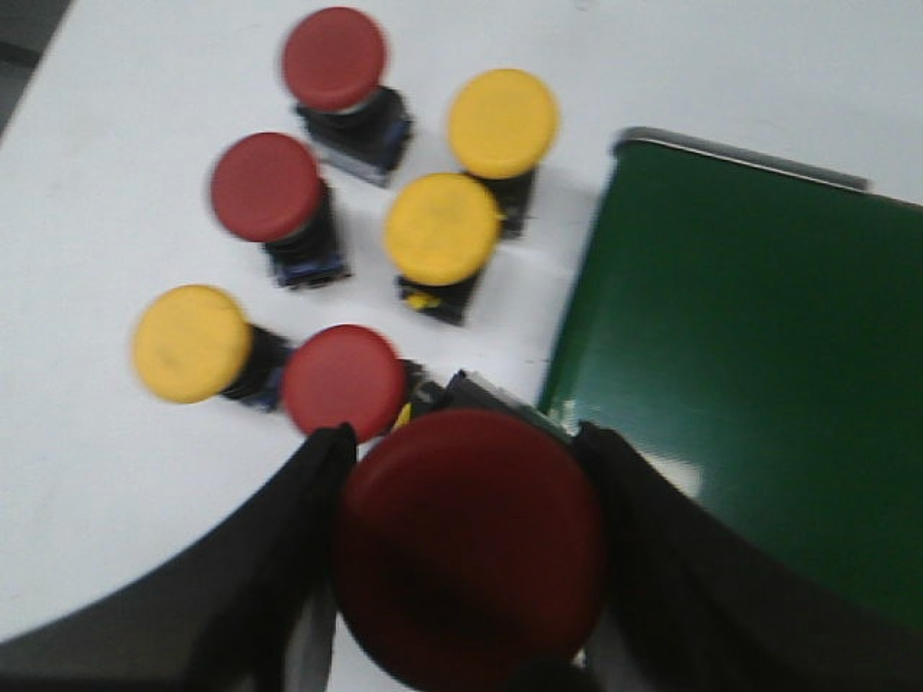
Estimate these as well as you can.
Excluding the object nearer the left edge of the view, which one remains, the red button @ (x=469, y=548) or the yellow button @ (x=193, y=338)? The red button.
Suppose a laser rangefinder on the camera measures both. Which reflection returns later, the yellow button @ (x=193, y=338) or the red button @ (x=469, y=548)? The yellow button.
After img = np.flipud(img), which side of the red button @ (x=469, y=548) is the yellow button @ (x=193, y=338) on, left or right? Left.
